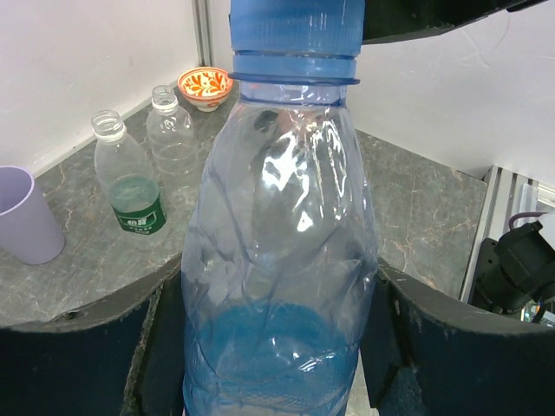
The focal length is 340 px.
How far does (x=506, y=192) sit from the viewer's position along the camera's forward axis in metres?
0.650

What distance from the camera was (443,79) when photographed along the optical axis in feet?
2.077

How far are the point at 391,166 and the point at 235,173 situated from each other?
0.639 metres

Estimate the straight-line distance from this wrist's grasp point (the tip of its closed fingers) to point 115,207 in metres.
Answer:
0.353

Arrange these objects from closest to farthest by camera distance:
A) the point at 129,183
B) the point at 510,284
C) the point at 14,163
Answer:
the point at 129,183 → the point at 510,284 → the point at 14,163

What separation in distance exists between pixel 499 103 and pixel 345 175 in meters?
0.679

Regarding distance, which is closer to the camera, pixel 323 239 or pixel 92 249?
pixel 323 239

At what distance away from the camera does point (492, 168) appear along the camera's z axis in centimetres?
69.4

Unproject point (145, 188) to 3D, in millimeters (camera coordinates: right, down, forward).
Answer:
(-173, -26, 426)

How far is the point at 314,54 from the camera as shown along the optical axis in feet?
0.238

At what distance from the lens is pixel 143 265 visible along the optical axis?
0.498 m

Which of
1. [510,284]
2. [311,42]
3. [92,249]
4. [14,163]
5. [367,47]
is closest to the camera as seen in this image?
[311,42]

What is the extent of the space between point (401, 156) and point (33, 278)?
671 millimetres

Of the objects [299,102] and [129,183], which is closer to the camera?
[299,102]

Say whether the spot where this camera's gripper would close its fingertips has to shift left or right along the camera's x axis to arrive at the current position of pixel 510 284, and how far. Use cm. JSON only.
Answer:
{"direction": "right", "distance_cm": 30.9}

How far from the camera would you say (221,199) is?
0.084 m

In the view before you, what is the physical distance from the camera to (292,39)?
0.233ft

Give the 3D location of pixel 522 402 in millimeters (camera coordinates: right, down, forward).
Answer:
(21, 17, 30)

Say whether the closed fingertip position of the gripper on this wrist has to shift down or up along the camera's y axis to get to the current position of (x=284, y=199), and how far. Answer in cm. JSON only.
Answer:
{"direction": "up", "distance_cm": 2.1}

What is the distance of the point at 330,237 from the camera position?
3.23 inches

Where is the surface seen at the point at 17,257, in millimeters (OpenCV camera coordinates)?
(-372, 68, 471)

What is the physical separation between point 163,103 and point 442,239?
483 millimetres

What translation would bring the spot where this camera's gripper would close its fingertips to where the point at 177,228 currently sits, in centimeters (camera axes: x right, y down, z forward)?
(-16.7, 1.2, 39.5)

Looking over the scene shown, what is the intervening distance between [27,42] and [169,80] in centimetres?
32.9

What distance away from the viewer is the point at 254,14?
71 mm

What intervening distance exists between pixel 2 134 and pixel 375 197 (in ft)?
2.078
